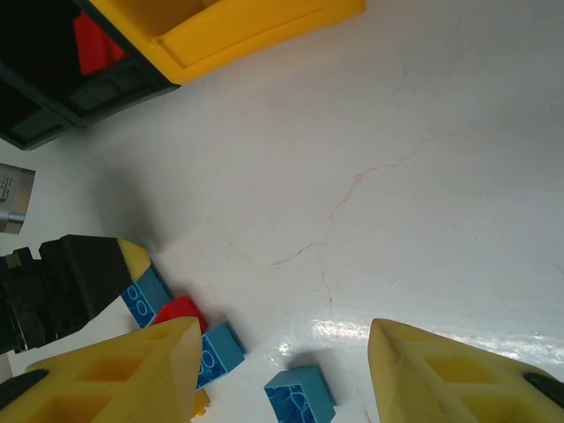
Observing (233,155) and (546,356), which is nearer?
(546,356)

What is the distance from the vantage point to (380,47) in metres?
0.167

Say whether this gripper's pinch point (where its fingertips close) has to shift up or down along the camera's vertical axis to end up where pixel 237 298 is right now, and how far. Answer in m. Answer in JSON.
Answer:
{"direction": "down", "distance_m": 0.030}

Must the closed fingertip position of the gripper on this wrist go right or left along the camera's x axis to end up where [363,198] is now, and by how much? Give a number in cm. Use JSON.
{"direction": "right", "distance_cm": 4.3}

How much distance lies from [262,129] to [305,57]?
4.9 cm

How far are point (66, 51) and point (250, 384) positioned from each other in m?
0.291

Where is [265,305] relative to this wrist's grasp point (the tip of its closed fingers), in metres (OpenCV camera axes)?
(-0.011, 0.031, 0.144)

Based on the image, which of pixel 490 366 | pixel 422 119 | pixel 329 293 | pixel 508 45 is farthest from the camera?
pixel 329 293

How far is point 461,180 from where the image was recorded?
0.157m

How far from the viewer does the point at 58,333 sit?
0.714 feet

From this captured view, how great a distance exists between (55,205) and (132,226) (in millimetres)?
153

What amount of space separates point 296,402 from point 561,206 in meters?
0.180

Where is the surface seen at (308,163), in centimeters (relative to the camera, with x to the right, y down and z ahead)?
(1.6, -2.8, 20.0)

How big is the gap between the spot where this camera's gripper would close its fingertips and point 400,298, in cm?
11.0

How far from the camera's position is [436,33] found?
153 mm

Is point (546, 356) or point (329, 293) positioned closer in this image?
point (546, 356)

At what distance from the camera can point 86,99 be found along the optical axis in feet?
0.820

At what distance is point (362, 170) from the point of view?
18.3 centimetres

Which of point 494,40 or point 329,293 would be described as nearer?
point 494,40

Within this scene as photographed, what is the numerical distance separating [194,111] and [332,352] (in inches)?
7.34

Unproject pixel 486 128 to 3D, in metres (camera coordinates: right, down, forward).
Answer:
(0.089, -0.036, 0.148)

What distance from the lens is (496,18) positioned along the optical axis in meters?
0.140

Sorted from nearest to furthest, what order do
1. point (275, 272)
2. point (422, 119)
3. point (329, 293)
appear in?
point (422, 119) < point (329, 293) < point (275, 272)

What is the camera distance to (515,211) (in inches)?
5.81

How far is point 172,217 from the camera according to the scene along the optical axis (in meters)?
0.278

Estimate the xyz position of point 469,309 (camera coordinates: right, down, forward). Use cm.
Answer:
(9.1, 4.7, 16.5)
